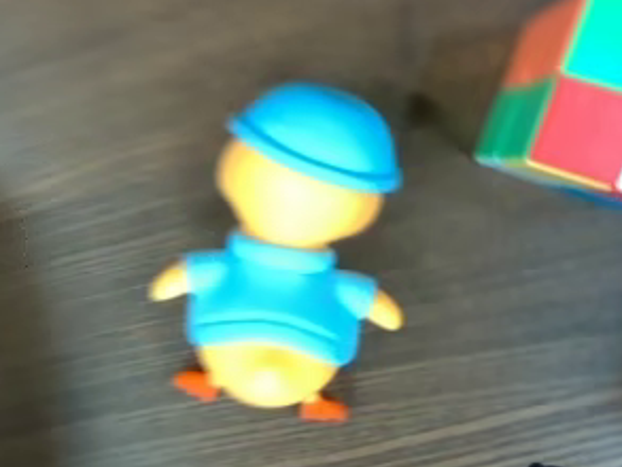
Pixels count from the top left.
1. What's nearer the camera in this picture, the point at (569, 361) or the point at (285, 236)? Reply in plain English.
It looks like the point at (285, 236) is nearer.
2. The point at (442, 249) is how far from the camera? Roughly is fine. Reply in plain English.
About 255 millimetres.
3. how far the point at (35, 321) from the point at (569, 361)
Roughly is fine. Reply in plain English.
~195 millimetres
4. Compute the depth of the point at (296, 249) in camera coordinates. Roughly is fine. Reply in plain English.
The camera is 216 millimetres from the point at (296, 249).
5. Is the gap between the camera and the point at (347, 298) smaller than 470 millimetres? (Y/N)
Y
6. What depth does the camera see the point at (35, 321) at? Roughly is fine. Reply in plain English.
The depth is 250 millimetres.
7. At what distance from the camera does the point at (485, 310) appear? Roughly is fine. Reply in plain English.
258 millimetres or so.
